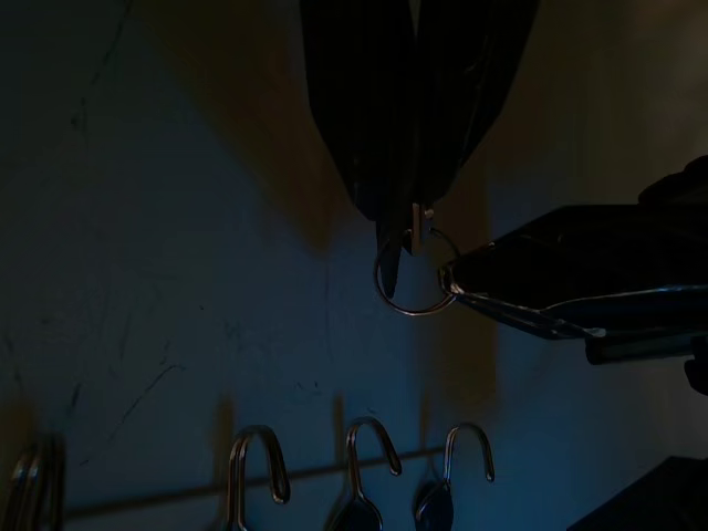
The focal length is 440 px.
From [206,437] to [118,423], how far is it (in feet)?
0.063

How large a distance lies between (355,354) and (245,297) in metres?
0.040

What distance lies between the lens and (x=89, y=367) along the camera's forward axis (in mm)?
88

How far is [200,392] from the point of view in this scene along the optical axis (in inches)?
4.00

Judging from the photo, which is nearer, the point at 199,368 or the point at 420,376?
the point at 199,368

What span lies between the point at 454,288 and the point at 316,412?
54mm

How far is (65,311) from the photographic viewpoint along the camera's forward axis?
86 mm

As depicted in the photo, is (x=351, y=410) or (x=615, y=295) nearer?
(x=615, y=295)

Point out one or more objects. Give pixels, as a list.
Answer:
- small key ring (413,278)

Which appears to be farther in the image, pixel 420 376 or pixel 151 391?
pixel 420 376

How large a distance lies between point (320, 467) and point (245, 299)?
51 millimetres

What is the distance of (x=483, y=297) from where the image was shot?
92 mm

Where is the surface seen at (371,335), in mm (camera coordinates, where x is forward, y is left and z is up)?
(137, -5, -19)

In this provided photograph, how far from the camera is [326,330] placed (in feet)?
0.413

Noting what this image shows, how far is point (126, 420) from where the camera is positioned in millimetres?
92

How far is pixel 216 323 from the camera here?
10.5 cm

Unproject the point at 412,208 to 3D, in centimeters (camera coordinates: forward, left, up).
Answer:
(9.1, -1.2, 1.3)

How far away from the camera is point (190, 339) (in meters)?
0.101
